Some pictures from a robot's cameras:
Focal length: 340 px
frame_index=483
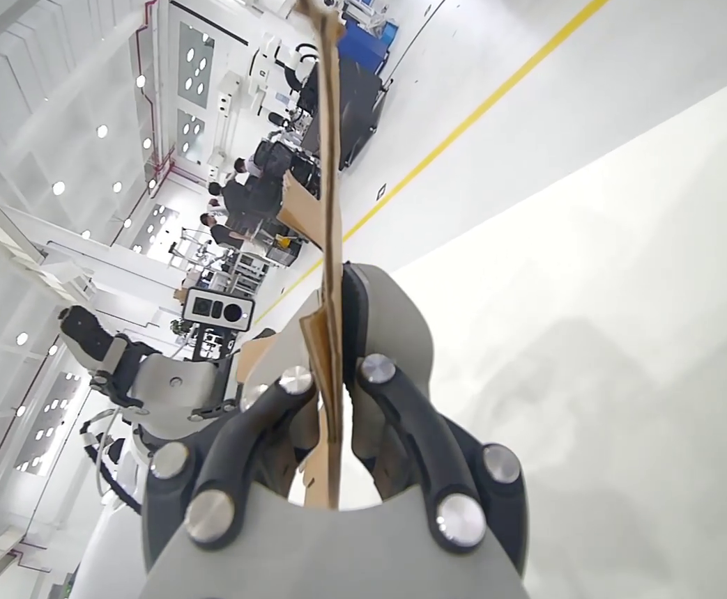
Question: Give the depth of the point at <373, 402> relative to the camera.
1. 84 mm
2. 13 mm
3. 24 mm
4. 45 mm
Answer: 1. 84 mm

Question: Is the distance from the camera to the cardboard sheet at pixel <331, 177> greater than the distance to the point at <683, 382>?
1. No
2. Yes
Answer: 1. No

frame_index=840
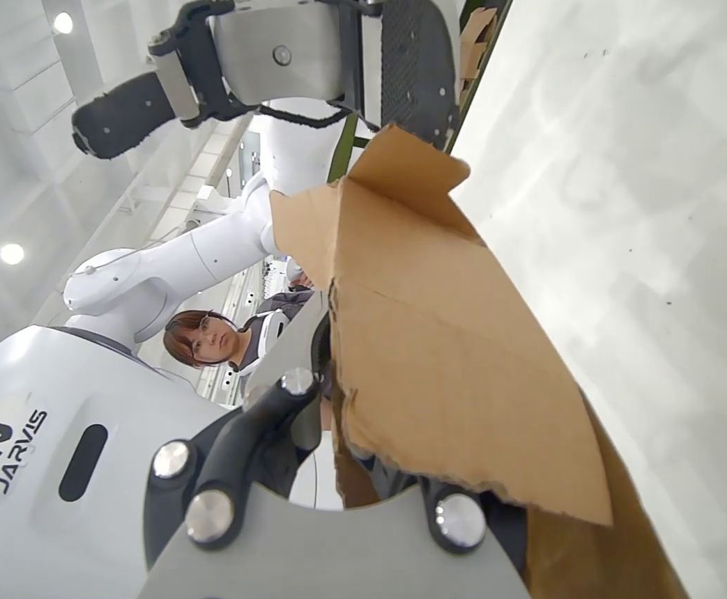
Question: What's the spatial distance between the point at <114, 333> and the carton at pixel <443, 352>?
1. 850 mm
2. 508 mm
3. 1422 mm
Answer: 2. 508 mm

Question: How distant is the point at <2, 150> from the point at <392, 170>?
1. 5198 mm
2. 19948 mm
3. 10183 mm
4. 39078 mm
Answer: 1. 5198 mm

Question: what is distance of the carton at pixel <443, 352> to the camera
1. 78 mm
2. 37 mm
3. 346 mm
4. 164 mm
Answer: 1. 78 mm

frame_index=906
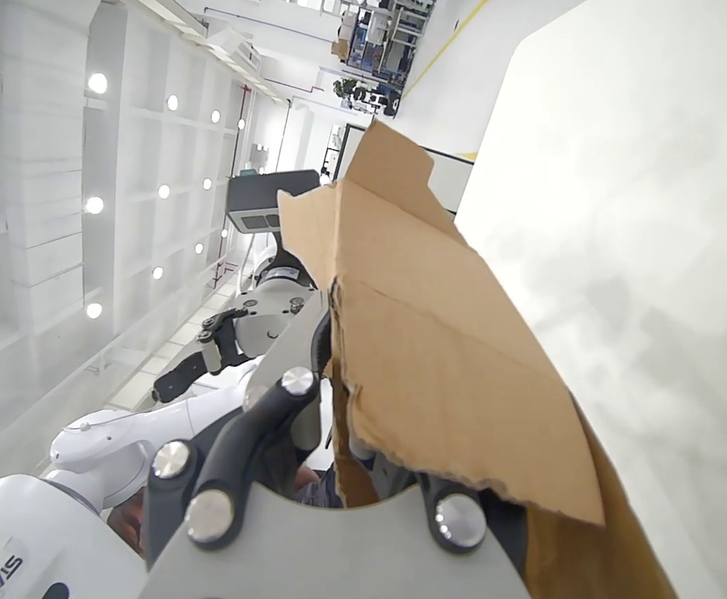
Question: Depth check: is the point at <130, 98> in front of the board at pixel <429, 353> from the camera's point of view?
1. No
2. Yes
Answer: 1. No

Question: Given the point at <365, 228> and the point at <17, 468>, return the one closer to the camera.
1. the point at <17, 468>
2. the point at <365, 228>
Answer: 2. the point at <365, 228>

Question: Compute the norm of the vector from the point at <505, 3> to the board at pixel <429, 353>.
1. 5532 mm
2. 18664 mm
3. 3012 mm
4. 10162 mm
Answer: 3. 3012 mm

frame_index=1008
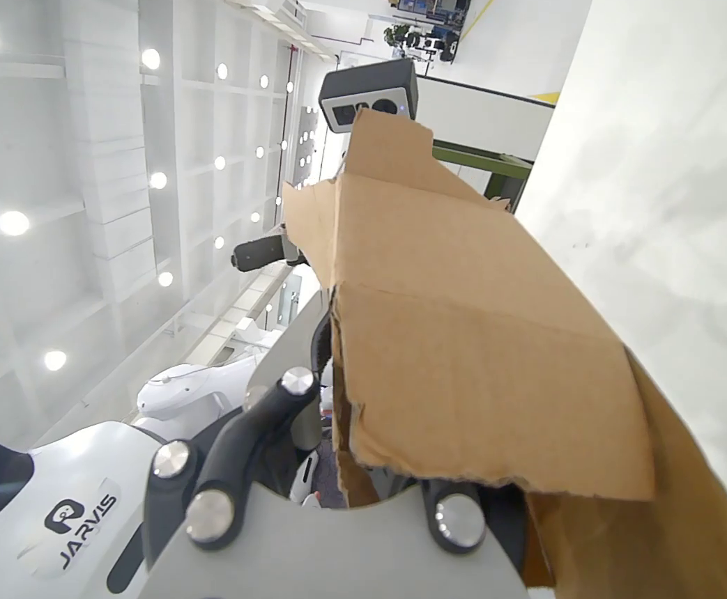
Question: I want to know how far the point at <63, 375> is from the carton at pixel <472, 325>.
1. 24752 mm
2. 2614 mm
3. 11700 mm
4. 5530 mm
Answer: 4. 5530 mm

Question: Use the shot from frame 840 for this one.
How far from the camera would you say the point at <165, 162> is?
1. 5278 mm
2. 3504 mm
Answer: 1. 5278 mm

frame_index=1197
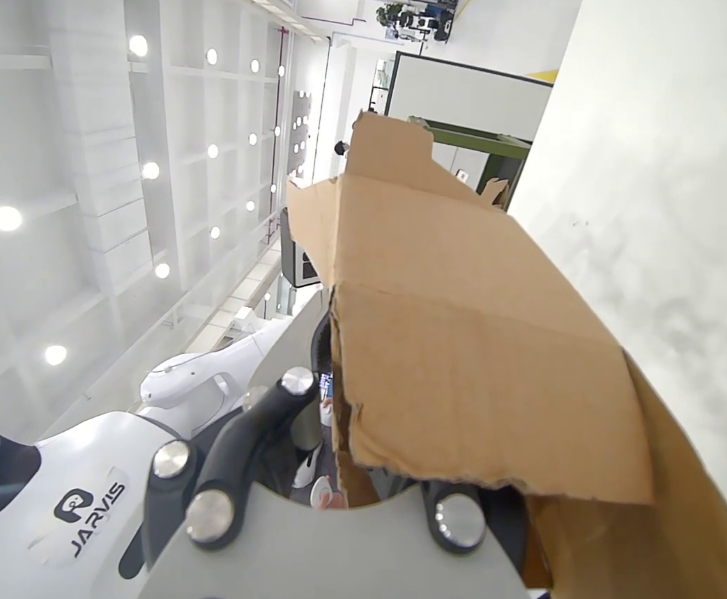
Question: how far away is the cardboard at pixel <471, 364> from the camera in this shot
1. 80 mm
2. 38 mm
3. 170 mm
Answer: 1. 80 mm

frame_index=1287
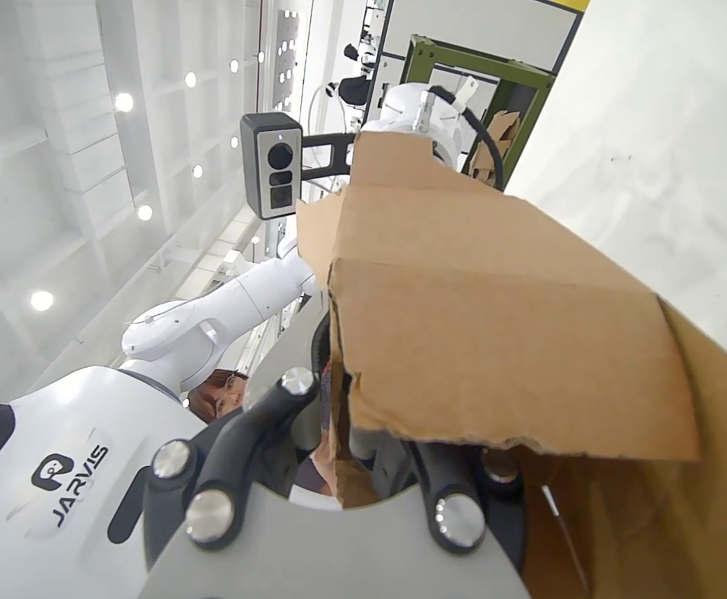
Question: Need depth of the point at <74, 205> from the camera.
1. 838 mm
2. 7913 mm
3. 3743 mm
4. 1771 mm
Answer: 3. 3743 mm

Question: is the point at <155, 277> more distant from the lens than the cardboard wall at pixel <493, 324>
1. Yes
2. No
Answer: 1. Yes

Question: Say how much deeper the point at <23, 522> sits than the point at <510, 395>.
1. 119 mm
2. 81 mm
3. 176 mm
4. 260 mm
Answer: 3. 176 mm

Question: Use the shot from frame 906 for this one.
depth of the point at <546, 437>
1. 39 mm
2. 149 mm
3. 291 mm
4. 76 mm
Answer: 4. 76 mm

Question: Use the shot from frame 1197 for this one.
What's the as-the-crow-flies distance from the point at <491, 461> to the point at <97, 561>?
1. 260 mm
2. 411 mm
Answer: 2. 411 mm

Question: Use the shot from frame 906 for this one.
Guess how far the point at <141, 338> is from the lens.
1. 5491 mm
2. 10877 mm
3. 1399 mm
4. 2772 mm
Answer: 1. 5491 mm

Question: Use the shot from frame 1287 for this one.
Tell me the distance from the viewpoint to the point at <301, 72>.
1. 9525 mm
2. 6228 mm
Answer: 2. 6228 mm

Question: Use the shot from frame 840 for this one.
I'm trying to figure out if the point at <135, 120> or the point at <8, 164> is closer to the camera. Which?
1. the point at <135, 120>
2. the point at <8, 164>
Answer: 1. the point at <135, 120>

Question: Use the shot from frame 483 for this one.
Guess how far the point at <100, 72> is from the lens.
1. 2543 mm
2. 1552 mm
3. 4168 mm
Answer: 3. 4168 mm

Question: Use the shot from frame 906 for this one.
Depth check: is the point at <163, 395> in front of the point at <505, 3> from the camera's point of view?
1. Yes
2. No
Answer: 1. Yes

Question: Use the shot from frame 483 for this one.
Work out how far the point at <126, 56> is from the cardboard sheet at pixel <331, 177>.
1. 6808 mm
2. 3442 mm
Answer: 1. 6808 mm

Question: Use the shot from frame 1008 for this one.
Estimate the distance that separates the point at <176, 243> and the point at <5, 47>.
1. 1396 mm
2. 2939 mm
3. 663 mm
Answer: 2. 2939 mm

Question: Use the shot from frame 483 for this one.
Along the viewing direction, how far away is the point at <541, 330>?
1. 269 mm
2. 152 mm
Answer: 1. 269 mm

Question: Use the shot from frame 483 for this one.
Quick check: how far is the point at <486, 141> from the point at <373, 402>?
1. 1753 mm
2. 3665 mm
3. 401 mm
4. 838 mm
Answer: 1. 1753 mm

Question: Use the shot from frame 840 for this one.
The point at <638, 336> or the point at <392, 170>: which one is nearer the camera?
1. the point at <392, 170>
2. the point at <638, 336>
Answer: 1. the point at <392, 170>

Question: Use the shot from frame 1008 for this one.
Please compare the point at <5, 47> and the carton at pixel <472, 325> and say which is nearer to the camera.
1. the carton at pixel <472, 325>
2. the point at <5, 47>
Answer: 1. the carton at pixel <472, 325>

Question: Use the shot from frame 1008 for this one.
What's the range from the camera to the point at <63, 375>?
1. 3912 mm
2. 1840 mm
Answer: 1. 3912 mm

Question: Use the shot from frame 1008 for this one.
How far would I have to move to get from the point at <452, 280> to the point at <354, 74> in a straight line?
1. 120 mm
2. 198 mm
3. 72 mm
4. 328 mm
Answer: 2. 198 mm

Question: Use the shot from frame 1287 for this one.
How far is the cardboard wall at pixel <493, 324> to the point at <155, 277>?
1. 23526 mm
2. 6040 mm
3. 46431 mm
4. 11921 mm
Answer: 2. 6040 mm

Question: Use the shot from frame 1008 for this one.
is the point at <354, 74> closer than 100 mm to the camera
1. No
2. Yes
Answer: 1. No

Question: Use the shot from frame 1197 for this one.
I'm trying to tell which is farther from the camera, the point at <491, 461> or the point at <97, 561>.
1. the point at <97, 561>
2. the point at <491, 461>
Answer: 1. the point at <97, 561>

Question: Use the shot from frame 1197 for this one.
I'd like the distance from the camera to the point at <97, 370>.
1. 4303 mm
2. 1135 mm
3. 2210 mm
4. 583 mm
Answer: 1. 4303 mm

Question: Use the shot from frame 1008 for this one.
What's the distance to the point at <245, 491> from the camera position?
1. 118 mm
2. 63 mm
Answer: 2. 63 mm

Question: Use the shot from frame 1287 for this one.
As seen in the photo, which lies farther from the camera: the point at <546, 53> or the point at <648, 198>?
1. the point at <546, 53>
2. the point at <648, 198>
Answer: 1. the point at <546, 53>

